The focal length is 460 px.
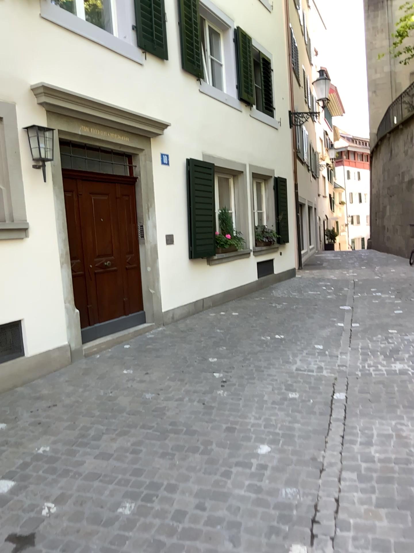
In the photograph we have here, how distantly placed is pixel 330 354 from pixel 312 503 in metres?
2.62

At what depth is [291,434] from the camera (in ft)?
10.4

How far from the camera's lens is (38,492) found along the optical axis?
2580mm

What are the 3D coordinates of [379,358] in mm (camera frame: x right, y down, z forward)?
(1736, 845, 4648)

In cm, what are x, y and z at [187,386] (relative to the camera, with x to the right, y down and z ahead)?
(-18, 100, 410)

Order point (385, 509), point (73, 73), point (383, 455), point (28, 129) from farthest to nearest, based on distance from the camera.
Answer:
point (73, 73) → point (28, 129) → point (383, 455) → point (385, 509)

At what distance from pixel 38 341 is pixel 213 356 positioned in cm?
179

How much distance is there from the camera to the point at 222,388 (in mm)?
4031

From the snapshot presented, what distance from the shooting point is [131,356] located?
16.3ft

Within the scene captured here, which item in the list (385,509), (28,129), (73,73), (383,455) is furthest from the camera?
(73,73)

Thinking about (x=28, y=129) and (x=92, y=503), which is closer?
(x=92, y=503)

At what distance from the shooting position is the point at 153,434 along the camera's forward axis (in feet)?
10.5

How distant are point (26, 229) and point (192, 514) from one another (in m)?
3.08

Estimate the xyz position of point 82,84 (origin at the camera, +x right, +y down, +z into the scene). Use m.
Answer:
(-1.32, -1.99, 4.80)

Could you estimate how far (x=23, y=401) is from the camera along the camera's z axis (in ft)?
12.6

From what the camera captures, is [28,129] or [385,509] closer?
[385,509]

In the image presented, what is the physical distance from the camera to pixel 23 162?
171 inches

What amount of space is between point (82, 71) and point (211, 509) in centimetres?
436

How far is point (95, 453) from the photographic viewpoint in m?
2.96

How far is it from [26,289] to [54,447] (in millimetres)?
1819

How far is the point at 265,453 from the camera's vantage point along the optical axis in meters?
2.92

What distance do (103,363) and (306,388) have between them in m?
2.10
